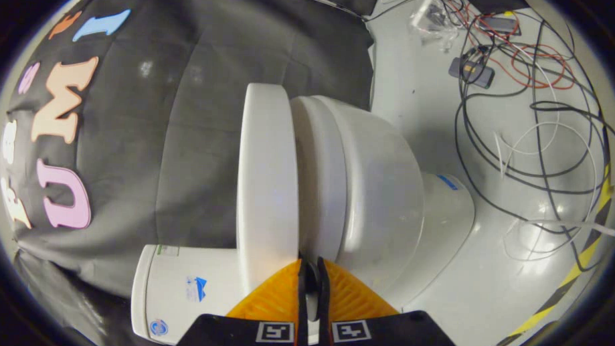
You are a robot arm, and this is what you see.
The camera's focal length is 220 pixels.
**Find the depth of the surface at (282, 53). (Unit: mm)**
634 mm

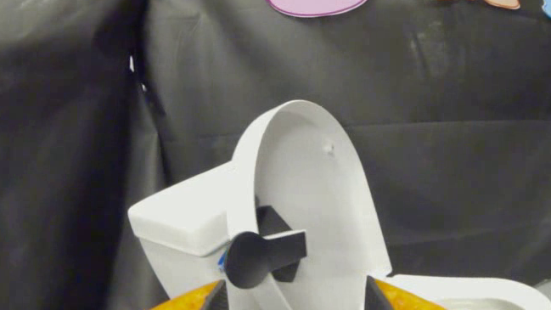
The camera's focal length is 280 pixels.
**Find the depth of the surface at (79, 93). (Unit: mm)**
448 mm

